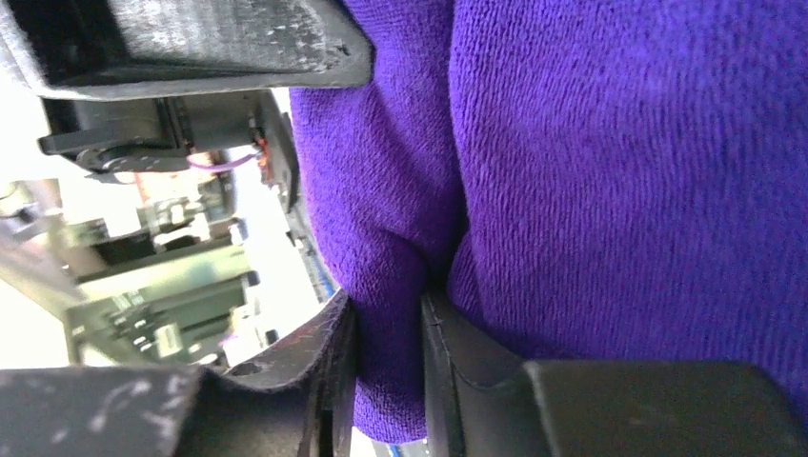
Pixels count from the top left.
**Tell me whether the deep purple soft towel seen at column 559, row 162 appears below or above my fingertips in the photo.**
above

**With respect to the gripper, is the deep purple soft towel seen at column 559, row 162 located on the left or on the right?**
right

